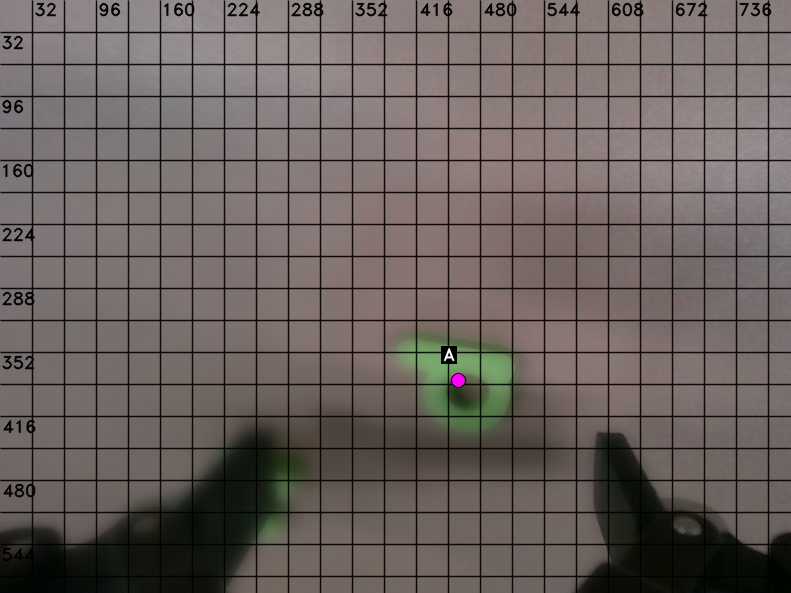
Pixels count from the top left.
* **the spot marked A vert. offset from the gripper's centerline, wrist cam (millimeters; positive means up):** 25
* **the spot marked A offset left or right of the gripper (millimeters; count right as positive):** 7
